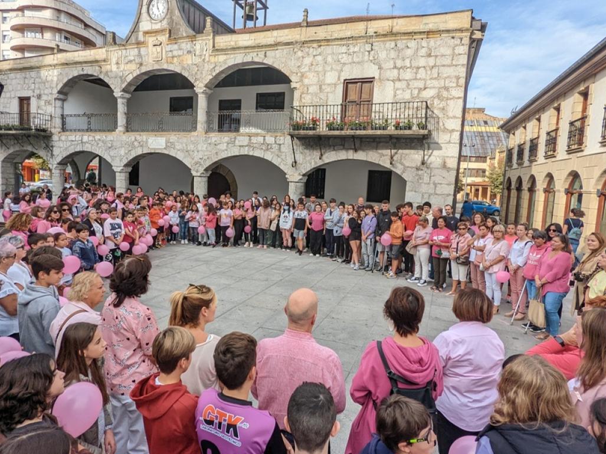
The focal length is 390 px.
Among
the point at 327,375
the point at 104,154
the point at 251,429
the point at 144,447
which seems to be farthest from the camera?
the point at 104,154

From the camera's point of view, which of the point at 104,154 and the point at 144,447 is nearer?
the point at 144,447

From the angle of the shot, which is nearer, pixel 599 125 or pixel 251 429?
pixel 251 429

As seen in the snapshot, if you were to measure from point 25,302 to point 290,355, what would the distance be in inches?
94.3

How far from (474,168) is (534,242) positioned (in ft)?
167

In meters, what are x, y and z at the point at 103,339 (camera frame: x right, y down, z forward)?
(-1.41, 0.80, 2.68)

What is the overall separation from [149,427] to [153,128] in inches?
765

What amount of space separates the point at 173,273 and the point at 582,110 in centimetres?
1516

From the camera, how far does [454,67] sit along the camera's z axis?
1282 centimetres

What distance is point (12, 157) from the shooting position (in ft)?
65.3

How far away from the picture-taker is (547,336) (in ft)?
20.4

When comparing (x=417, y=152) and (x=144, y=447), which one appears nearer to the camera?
(x=144, y=447)

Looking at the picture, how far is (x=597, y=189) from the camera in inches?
483

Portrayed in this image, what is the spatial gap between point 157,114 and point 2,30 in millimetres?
51569

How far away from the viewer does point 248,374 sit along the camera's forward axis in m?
2.00

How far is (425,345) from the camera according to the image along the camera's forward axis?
2.55 metres

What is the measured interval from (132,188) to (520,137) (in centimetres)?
2219

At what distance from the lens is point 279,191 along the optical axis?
61.9 ft

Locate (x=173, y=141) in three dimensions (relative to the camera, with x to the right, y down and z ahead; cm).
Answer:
(-557, -369, 1653)

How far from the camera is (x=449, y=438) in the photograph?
116 inches

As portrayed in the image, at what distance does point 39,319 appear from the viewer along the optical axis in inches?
121

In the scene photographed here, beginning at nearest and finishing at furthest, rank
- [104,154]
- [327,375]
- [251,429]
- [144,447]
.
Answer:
[251,429] → [327,375] → [144,447] → [104,154]

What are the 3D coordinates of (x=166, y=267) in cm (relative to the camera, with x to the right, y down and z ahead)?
(-331, 99, 932)
